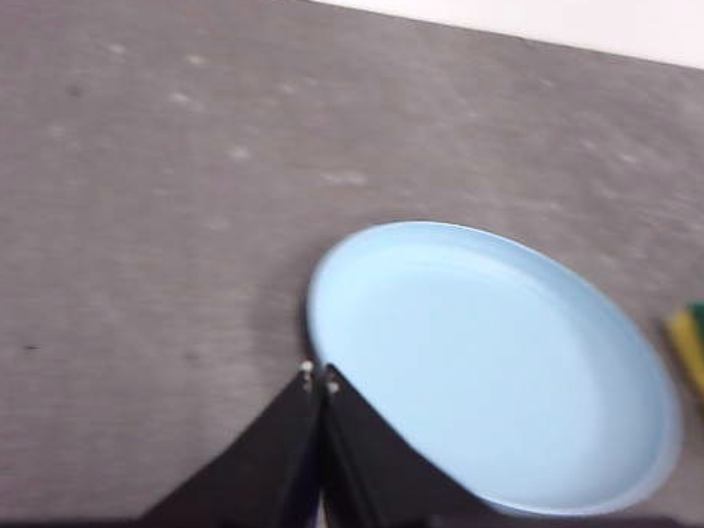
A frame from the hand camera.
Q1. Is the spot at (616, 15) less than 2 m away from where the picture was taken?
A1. Yes

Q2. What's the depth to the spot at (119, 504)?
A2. ~0.276 m

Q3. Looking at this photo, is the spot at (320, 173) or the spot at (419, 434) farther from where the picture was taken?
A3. The spot at (320, 173)

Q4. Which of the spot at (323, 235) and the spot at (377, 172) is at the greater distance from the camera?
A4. The spot at (377, 172)

